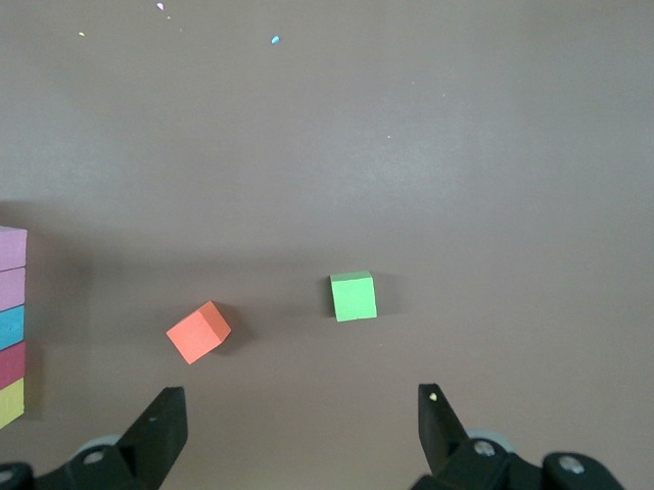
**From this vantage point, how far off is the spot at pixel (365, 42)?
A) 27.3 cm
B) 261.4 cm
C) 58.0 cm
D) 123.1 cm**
C

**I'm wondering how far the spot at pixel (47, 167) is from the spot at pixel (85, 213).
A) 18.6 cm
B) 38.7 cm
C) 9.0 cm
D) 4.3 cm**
C

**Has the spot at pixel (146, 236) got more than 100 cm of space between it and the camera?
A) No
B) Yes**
A

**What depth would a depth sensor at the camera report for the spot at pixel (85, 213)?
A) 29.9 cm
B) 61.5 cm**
B

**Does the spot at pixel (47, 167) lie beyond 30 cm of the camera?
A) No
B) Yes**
B

